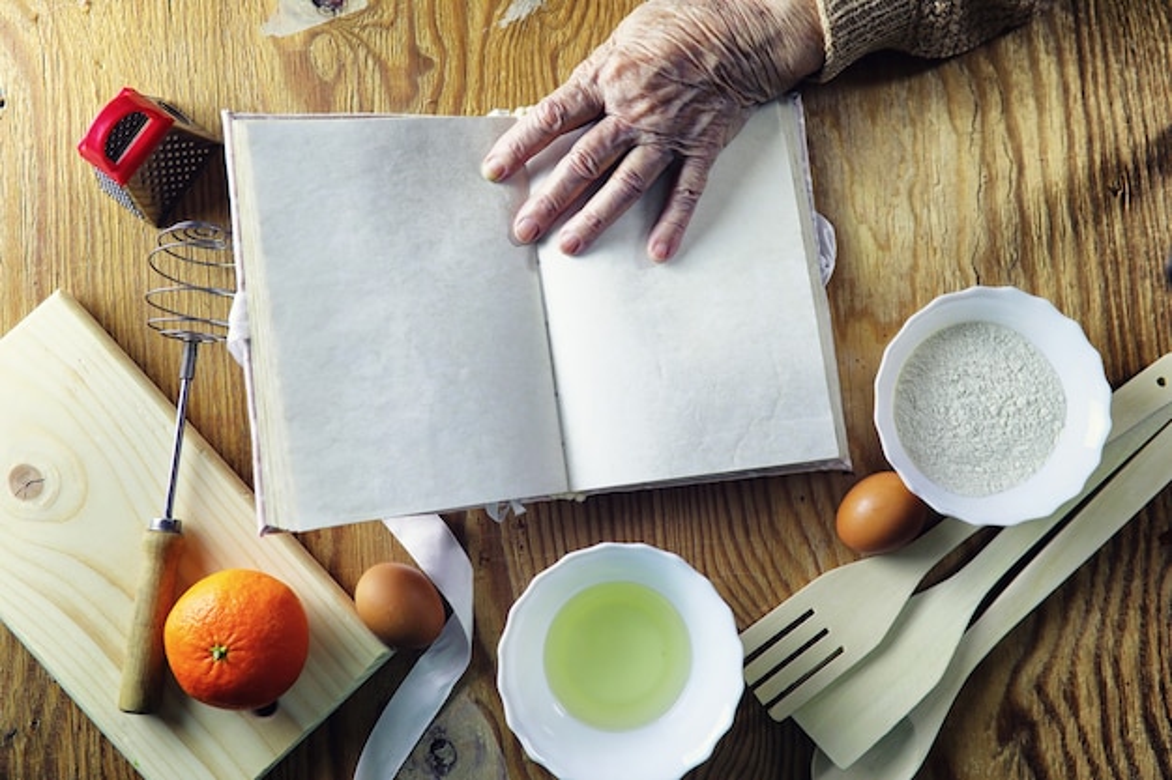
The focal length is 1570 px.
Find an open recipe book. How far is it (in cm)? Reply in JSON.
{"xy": [517, 324], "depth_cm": 84.8}
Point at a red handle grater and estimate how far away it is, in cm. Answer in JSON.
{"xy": [145, 154], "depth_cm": 86.7}
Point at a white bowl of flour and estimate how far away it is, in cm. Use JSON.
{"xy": [993, 406], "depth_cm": 88.3}
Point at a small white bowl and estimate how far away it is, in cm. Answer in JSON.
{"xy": [1069, 433], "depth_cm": 88.1}
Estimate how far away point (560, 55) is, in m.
0.931
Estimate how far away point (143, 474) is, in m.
0.896
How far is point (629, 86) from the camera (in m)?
0.875
